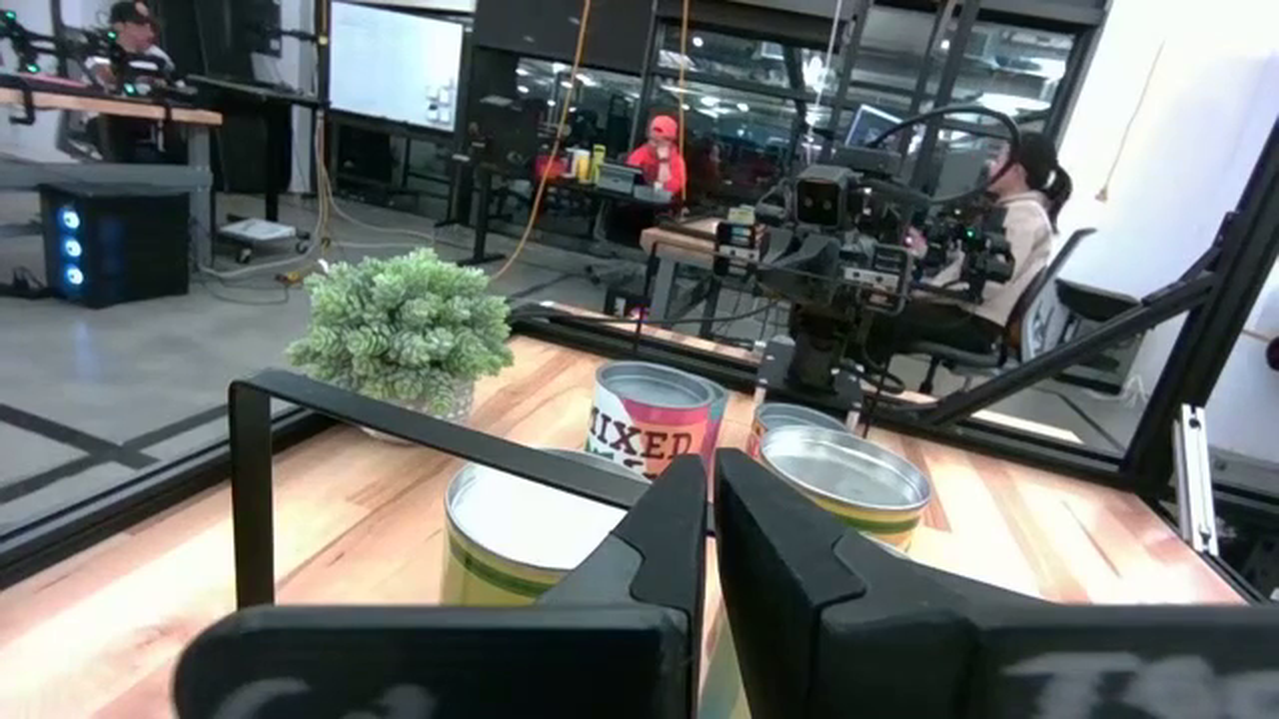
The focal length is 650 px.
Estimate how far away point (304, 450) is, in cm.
46.6
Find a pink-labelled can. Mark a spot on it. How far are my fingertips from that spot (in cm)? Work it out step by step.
Where the fingertips would meet: at (706, 479), depth ≈ 11.0 cm
Pink-labelled can: at (650, 412), depth ≈ 26.1 cm
Ahead = object depth − fingertip depth = 26.1 − 11.0 = 15.1 cm
Right of the fingertips ≈ -0.8 cm
Down from the fingertips ≈ -0.1 cm
Total distance = √(ahead² + right² + down²) = √(15.1² + (-0.8)² + (-0.1)²) = 15.1 cm
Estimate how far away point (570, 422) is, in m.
0.597
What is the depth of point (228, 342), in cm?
291.5
